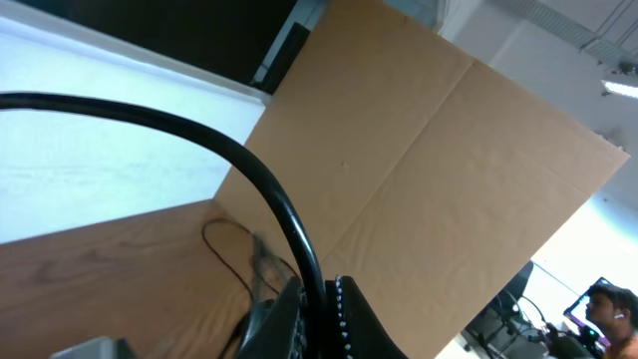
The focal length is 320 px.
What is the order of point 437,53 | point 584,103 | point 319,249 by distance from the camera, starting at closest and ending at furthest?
point 437,53
point 319,249
point 584,103

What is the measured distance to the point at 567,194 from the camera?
2.444ft

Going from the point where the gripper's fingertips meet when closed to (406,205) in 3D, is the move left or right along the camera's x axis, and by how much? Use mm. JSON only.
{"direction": "right", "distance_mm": 229}

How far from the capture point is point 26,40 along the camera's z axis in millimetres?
387

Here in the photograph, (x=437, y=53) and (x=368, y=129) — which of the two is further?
(x=368, y=129)

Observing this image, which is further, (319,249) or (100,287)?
(319,249)

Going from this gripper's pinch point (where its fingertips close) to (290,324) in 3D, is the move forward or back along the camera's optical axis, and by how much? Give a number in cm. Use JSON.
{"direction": "back", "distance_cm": 2.8}

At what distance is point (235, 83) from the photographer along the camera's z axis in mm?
830

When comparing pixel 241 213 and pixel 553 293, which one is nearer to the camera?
pixel 241 213

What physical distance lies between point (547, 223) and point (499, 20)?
2.783 m

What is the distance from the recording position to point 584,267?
309.7 centimetres

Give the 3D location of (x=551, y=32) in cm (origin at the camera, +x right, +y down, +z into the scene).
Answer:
(191.6, -122.7, 266.7)

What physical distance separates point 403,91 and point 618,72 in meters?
2.942

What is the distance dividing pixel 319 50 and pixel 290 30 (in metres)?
0.103

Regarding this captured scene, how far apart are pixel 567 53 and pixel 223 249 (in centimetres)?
327.4

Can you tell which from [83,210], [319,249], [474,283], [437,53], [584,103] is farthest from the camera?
[584,103]

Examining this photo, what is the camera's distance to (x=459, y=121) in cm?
79.8

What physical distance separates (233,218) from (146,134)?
46.1 cm

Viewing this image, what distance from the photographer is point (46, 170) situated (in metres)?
0.516

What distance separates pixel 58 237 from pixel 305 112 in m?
0.634

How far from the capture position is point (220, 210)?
41.02 inches

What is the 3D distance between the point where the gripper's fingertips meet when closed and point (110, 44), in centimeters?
56.4

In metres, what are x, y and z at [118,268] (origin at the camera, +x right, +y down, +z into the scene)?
(-0.399, 0.174, 0.629)

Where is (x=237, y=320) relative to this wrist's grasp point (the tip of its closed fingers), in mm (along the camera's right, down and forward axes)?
(-182, 273, 607)

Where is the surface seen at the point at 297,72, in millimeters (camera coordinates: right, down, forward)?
(-68, -307, 923)

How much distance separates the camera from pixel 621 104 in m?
2.684

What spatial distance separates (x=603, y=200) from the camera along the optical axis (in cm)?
301.7
